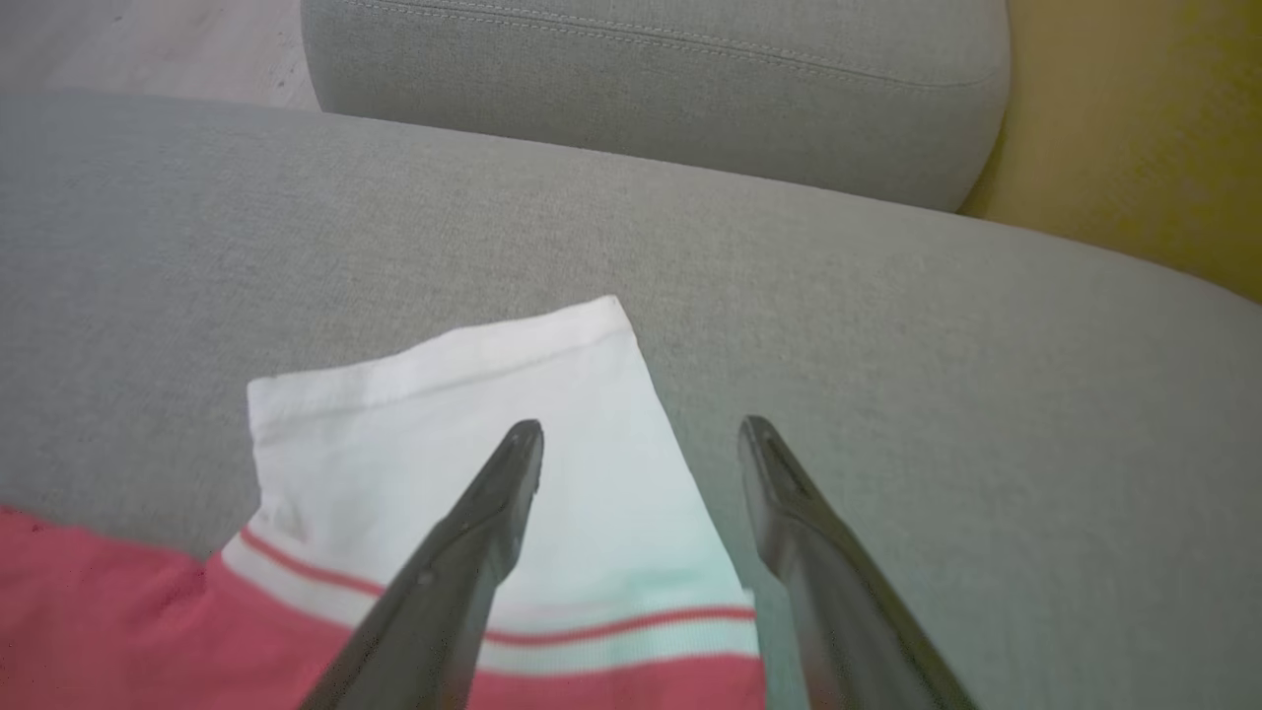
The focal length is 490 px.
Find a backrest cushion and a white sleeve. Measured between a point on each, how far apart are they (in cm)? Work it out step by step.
Backrest cushion: at (650, 89), depth ≈ 34.8 cm
White sleeve: at (433, 414), depth ≈ 17.3 cm
Offset in the image plane ≈ 24.3 cm
Depth offset = 34.8 - 17.3 = 17.5 cm
Distance = √(offset in the image plane² + depth offset²) = √(24.3² + 17.5²) = 29.9 cm
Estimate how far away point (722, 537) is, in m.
0.16
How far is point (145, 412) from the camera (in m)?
0.17
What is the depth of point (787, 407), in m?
0.18
